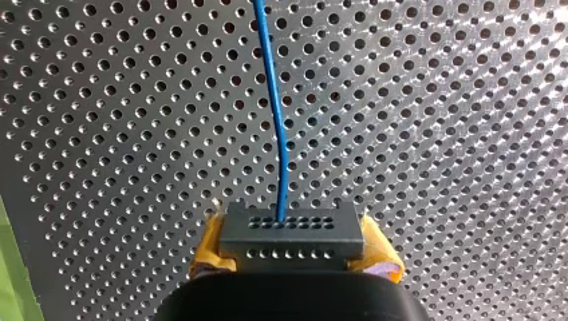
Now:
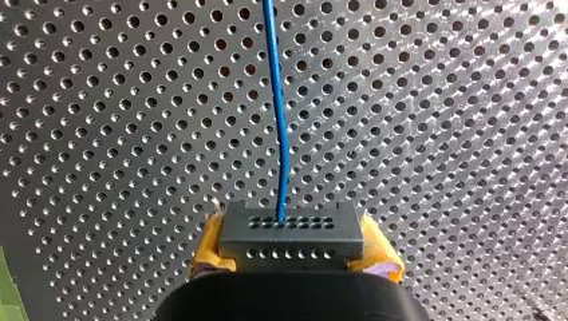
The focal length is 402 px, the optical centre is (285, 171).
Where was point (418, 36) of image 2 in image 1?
[422, 46]
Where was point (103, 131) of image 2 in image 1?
[119, 138]
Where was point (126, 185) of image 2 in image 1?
[141, 190]
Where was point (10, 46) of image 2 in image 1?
[31, 57]
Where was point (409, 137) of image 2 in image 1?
[414, 142]
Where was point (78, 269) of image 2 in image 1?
[92, 273]
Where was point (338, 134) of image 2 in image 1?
[345, 140]
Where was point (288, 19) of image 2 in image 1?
[297, 30]
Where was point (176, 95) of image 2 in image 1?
[189, 103]
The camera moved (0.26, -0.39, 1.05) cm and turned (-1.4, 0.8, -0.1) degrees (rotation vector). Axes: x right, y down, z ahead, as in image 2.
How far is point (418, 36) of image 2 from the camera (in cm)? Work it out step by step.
Same point in image 1: (422, 46)
Lens distortion: small
Corrected for the turn = (422, 46) rotated by (1.4, -0.8, 0.1) degrees = (417, 36)
Disparity in x = 417 - 418 = -1 px, too small to triangulate
Depth by eye ≈ 31.0 cm
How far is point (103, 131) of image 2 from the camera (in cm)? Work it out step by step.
Same point in image 1: (119, 138)
Lens distortion: small
Corrected for the turn = (119, 138) rotated by (1.4, -0.8, 0.1) degrees = (112, 128)
Disparity in x = 112 - 103 = 9 px, too small to triangulate
Depth by eye ≈ 32.9 cm
